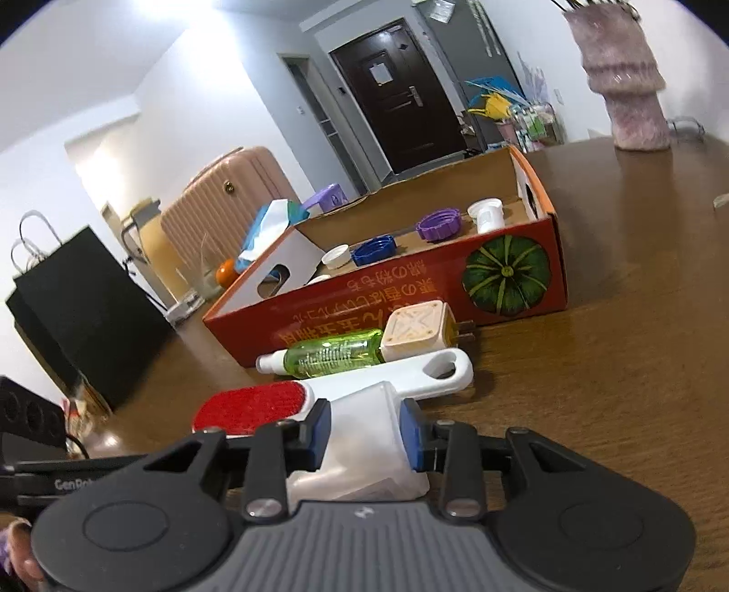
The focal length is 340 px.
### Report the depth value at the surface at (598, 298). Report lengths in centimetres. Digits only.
19.7

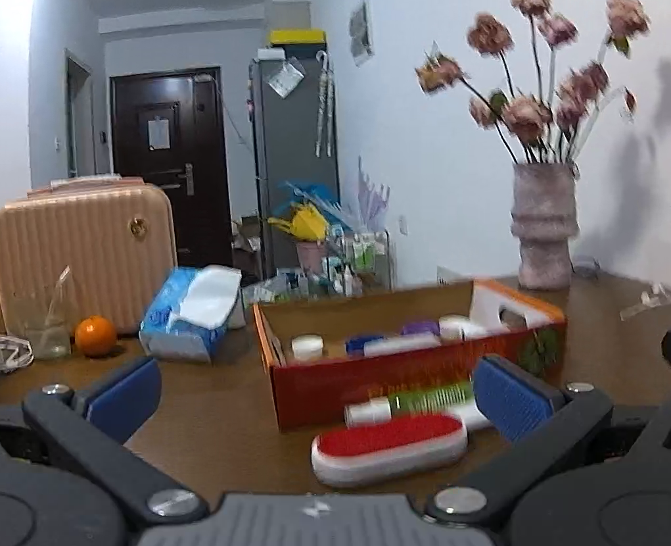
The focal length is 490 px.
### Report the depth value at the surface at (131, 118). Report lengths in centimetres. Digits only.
456.9

